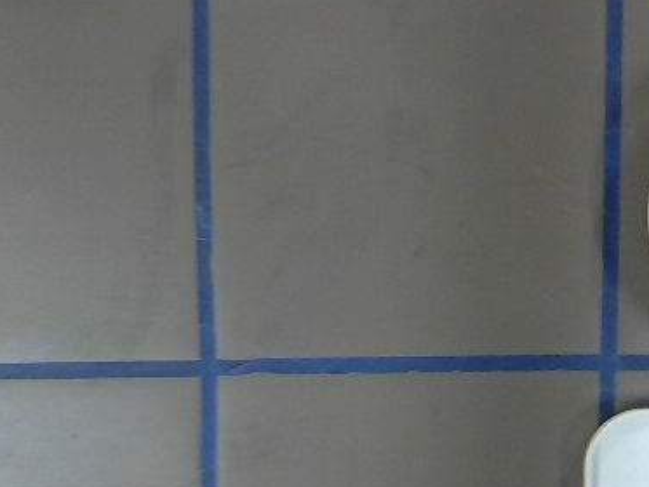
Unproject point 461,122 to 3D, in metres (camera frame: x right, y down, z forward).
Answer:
(0.080, -0.070, 0.476)

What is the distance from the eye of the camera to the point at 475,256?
479 mm

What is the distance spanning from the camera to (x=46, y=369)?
0.484 m

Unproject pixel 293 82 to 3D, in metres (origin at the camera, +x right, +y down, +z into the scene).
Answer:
(-0.018, -0.093, 0.476)

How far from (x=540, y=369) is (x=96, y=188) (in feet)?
0.934

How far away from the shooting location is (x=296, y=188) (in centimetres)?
47.9

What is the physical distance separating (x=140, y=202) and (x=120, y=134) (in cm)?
4.1

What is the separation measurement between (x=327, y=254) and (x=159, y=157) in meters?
0.114

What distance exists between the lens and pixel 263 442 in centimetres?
48.5

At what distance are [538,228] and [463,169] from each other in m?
0.056

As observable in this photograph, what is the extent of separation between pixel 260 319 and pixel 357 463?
106 millimetres

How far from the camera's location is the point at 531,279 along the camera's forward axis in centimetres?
48.0

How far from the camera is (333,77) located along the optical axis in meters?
0.476

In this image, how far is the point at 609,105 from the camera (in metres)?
0.475

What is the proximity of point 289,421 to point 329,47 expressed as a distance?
22.2 cm

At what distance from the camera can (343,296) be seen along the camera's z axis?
481 millimetres

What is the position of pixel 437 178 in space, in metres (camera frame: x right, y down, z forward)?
(0.066, -0.038, 0.478)

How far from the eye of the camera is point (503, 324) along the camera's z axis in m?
0.481
